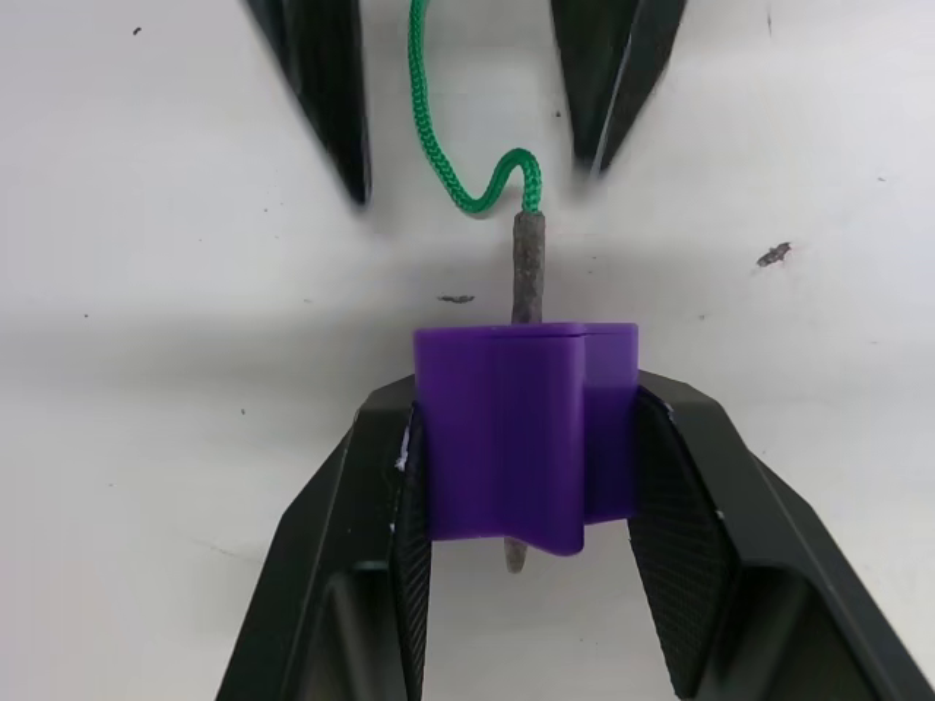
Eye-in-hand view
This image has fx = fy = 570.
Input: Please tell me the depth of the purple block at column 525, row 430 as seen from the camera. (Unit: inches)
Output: Approximately 2.9 in.
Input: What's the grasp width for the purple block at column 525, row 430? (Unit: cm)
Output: 2.8 cm, roughly.
